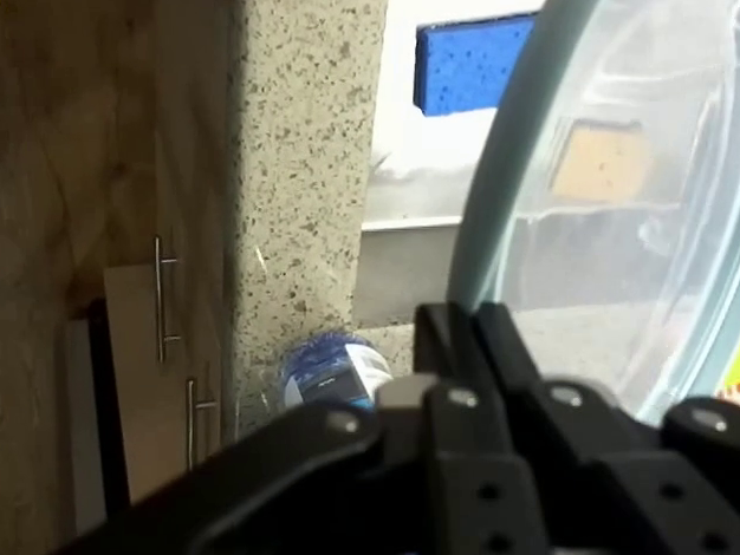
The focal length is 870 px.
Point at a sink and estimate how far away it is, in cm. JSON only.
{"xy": [404, 271], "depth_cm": 73.3}
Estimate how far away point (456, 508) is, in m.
0.095
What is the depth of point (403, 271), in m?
0.733
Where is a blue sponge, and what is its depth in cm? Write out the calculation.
Position in the image: (475, 64)
Edge pixels: (470, 20), (481, 108)
Size in the image = √((481 − 470)² + (108 − 20)²) = 89 px
Real size ≈ 7.4 cm
Distance from the camera = focal length × real size ÷ size in the image = 870 × 7.4 ÷ 89 = 72.3 cm
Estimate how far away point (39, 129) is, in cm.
138.3
